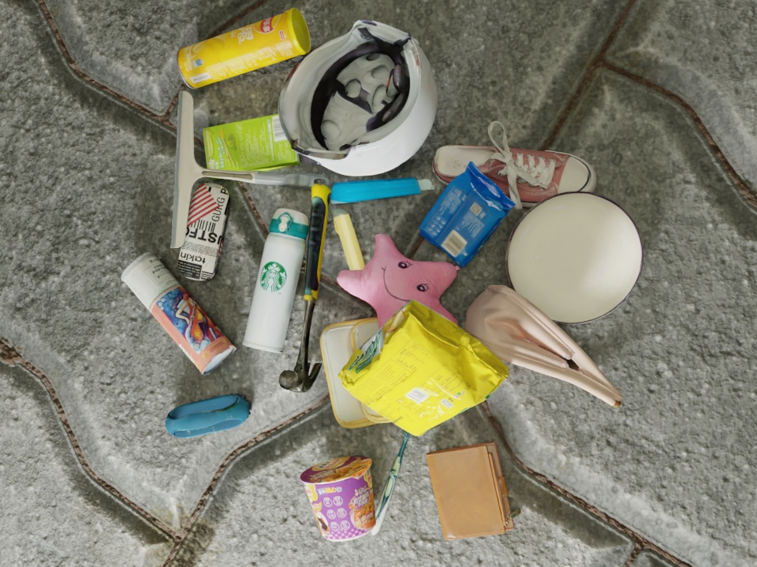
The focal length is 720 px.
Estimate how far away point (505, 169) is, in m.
1.021
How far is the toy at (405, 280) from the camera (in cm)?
109.4
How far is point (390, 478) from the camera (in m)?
1.101
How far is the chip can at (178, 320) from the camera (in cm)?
118.2
